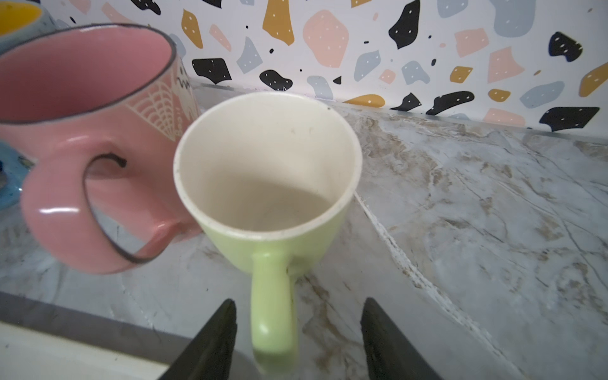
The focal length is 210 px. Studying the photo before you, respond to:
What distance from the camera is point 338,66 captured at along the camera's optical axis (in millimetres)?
290

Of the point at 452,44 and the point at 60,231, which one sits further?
the point at 452,44

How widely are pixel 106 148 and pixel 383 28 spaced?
0.952 ft

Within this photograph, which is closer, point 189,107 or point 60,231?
point 60,231

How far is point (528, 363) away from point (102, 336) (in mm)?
279

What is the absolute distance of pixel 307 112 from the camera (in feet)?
0.387

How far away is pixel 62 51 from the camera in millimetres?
120

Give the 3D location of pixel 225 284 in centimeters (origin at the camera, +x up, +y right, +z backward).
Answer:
(-6.8, -5.5, -16.0)

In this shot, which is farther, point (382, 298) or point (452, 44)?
point (452, 44)

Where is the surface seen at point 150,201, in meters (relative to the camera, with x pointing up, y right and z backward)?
(-0.007, -0.085, -0.122)

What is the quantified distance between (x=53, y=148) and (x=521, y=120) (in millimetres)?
464

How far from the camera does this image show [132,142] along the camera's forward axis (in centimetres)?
9.6

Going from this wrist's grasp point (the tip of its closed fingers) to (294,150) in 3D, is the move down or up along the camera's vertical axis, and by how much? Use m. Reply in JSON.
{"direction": "up", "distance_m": 0.072}

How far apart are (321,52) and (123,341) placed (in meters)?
0.330

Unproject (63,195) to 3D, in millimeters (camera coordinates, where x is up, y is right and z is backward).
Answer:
(-2, -81, -73)

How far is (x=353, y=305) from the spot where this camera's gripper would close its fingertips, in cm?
7.8

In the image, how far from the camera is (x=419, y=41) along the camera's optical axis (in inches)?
10.00

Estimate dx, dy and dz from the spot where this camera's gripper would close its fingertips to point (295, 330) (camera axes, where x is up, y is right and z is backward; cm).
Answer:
(0.5, 0.0, 2.2)

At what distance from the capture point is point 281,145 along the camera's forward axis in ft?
0.431

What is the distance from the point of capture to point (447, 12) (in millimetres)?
230

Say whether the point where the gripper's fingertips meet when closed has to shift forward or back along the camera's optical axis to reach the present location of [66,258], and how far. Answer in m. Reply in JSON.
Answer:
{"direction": "back", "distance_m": 0.018}

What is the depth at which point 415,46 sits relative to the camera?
25.7 centimetres

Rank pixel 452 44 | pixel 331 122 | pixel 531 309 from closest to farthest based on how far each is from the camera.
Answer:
pixel 331 122 → pixel 531 309 → pixel 452 44

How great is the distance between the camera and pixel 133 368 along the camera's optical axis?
12.6 centimetres

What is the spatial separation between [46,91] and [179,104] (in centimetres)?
7.4

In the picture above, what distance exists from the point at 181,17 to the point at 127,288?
12.04 inches

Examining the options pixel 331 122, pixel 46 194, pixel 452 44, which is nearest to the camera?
pixel 46 194
